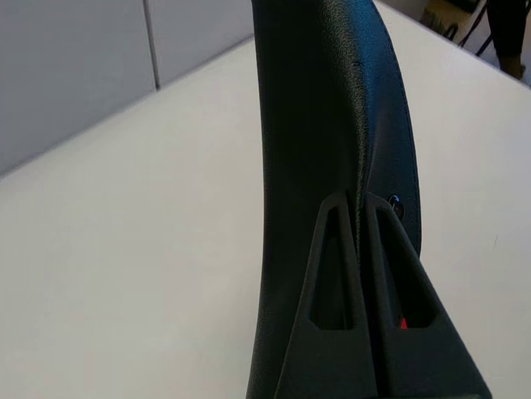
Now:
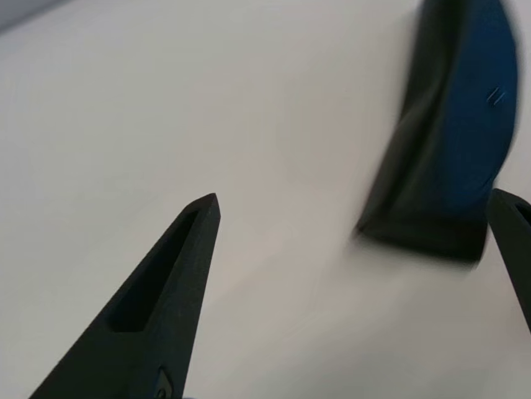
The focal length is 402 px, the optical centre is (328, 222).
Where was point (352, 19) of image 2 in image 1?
[204, 186]
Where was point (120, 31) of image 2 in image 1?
[3, 221]
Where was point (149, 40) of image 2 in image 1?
[32, 225]
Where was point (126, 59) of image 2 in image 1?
[11, 244]
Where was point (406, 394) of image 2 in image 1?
out of view
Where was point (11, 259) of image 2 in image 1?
out of view
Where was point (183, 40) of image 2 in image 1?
[64, 221]
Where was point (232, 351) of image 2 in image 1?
out of view
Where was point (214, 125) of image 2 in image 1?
[95, 288]
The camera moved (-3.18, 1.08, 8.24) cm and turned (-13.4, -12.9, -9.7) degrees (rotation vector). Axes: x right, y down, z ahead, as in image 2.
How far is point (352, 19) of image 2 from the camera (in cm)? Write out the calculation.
Match in image 1: (204, 186)
Lens distortion: small
Corrected for the turn = (204, 186) rotated by (13.4, 12.9, 9.7) degrees = (310, 78)
Disparity in y = 78 - 19 = 59 px
Pixels from centre = 78 - 222 = -144 px
Depth = (focal length · move down - pixels from centre · move ahead) / disparity = (402 · 1.08 - (-144) · 8.24) / 59 = (434.16 - (-1186.56)) / 59 = 1620.72 / 59 = 27.5 cm
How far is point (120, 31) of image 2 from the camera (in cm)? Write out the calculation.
Match in image 1: (3, 221)
Lens distortion: small
Corrected for the turn = (3, 221) rotated by (13.4, 12.9, 9.7) degrees = (134, 89)
Disparity in y = 89 - 31 = 58 px
Pixels from centre = 89 - 222 = -133 px
Depth = (focal length · move down - pixels from centre · move ahead) / disparity = (402 · 1.08 - (-133) · 8.24) / 58 = (434.16 - (-1095.92)) / 58 = 1530.08 / 58 = 26.4 cm
